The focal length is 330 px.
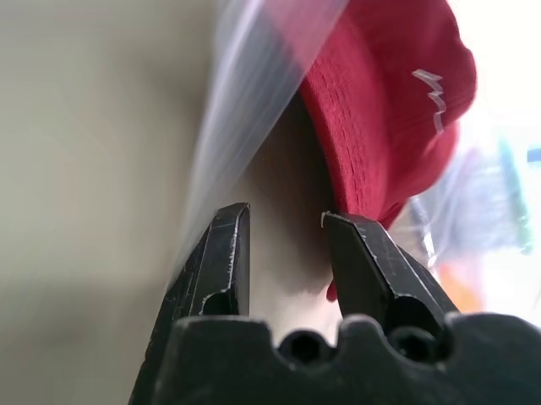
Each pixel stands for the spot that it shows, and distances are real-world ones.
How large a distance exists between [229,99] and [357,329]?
0.099 m

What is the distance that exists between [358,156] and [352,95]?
1.01 inches

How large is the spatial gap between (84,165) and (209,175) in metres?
0.048

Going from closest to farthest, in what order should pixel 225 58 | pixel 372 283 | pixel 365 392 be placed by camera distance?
pixel 365 392 < pixel 372 283 < pixel 225 58

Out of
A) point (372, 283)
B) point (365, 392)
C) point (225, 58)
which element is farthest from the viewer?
point (225, 58)

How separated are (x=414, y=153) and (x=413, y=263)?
0.117 m

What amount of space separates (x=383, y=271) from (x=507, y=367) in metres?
0.024

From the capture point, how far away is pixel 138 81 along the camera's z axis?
0.096m

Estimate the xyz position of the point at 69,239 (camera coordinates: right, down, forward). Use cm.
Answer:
(-4.7, 0.9, 7.8)

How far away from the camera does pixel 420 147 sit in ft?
0.560

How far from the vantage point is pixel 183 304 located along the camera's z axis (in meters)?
0.063

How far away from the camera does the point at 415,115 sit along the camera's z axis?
168 millimetres

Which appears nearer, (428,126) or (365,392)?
(365,392)

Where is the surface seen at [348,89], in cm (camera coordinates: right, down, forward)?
(3.4, -4.7, 13.8)

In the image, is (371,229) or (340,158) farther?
(340,158)

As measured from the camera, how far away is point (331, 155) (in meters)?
0.130

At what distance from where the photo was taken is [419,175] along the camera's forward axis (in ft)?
0.579

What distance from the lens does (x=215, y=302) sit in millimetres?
63

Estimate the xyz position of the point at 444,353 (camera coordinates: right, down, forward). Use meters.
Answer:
(0.030, 0.025, 0.056)

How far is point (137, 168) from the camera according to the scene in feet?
0.302

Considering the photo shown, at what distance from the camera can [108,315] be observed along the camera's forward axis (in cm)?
8.2

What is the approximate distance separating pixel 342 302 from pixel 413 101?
124 mm

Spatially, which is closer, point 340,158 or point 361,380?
point 361,380
